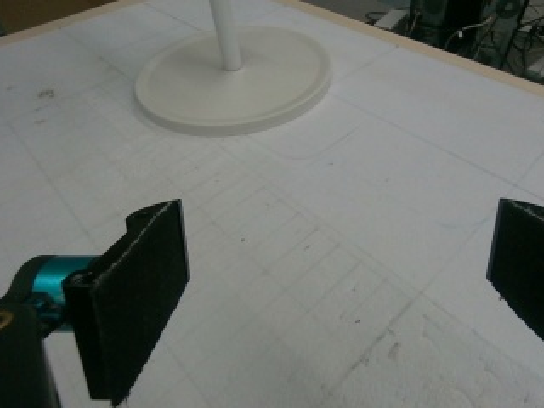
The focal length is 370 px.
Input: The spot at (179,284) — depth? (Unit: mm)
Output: About 94mm.
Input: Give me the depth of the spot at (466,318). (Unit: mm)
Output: About 198mm.
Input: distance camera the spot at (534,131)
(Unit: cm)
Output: About 29.6cm.
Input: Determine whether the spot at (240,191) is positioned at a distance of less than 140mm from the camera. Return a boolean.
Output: False
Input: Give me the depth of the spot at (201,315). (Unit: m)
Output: About 0.220m.
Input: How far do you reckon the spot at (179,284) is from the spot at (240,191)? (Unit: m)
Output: About 0.196m.
